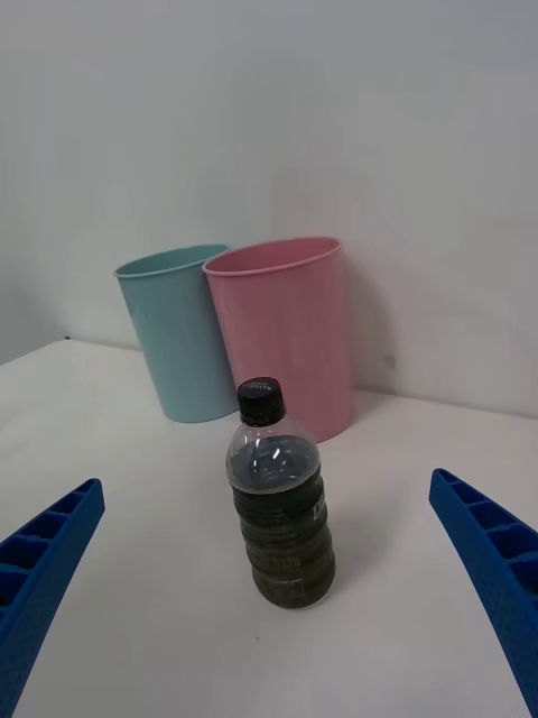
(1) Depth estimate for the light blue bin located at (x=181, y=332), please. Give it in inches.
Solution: 22.2 inches.
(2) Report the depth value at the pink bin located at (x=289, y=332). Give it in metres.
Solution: 0.468 metres.
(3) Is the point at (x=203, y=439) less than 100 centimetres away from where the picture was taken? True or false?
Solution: True.
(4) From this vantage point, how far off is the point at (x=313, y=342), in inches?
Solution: 18.9 inches.
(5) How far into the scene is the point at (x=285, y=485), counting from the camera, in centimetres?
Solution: 29.8 centimetres.
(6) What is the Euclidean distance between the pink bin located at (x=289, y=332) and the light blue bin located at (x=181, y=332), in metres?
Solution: 0.163 metres.
